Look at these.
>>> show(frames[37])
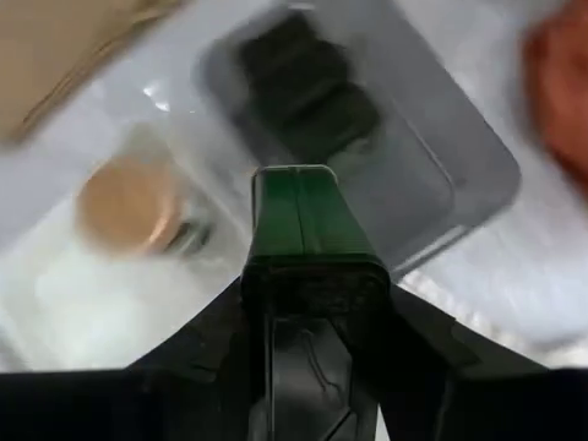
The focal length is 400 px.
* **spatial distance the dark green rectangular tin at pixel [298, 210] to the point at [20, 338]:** 12 in
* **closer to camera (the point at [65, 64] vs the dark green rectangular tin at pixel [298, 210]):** the dark green rectangular tin at pixel [298, 210]
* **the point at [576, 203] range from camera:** 13 in
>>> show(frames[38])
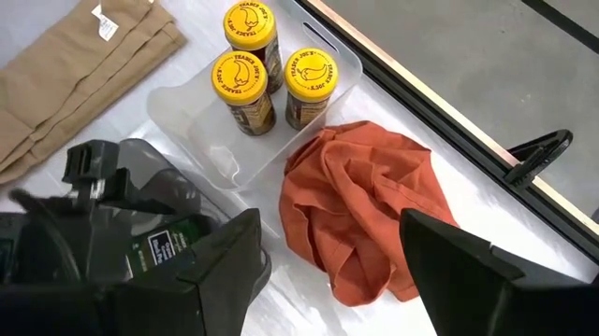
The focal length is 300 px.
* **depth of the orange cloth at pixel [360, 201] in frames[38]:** 11 in
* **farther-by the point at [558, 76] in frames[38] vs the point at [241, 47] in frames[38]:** 43 in
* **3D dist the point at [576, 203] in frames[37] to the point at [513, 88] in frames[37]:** 4 in
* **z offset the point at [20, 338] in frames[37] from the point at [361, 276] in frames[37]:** 9 in
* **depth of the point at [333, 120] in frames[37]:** 10 in
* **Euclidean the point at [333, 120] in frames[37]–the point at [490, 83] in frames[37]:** 7 in
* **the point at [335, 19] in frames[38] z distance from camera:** 16 in
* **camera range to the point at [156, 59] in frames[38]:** 15 in
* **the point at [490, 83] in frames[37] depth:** 14 in
